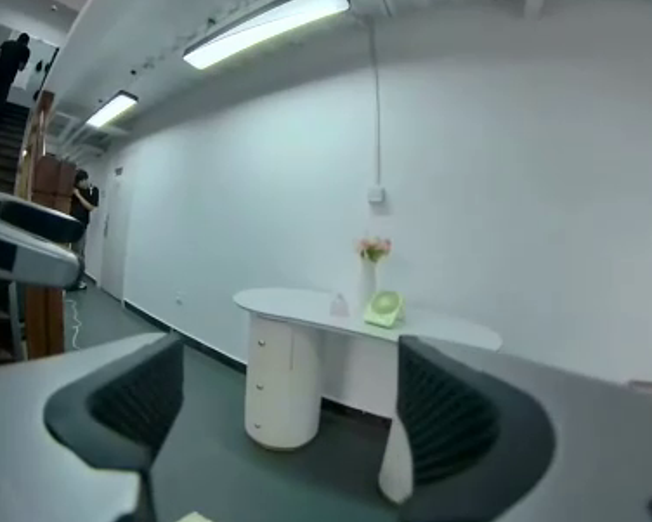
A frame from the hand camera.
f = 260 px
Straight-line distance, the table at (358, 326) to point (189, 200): 185.2 cm.
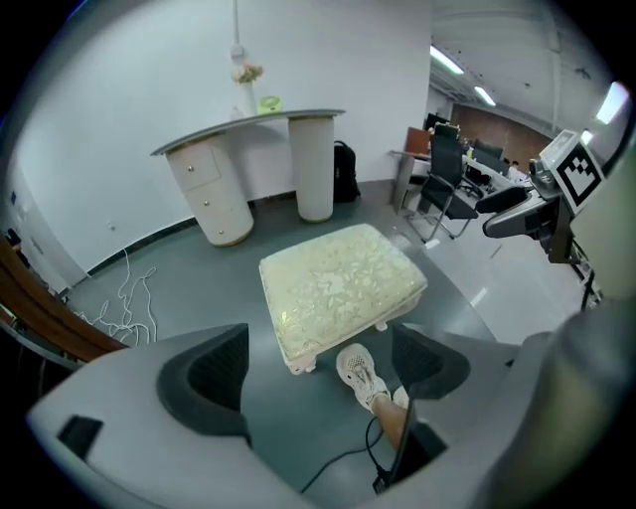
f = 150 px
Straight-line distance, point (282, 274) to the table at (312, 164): 79.1 cm.
